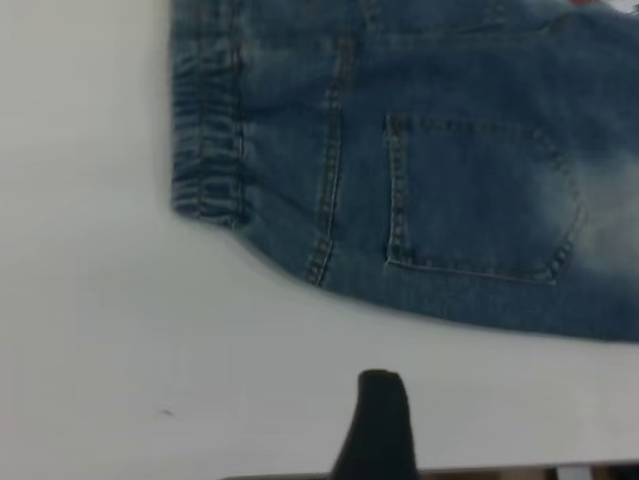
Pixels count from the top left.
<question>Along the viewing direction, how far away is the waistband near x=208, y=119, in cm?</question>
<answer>40.5 cm</answer>
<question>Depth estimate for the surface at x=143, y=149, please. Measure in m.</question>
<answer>0.400 m</answer>
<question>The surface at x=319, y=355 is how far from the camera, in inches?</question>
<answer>14.6 in</answer>
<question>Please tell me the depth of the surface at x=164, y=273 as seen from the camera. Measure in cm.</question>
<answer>37.1 cm</answer>
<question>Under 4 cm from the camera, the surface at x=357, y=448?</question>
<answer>no</answer>
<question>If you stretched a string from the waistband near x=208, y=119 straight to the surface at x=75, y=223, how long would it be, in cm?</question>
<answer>9.2 cm</answer>
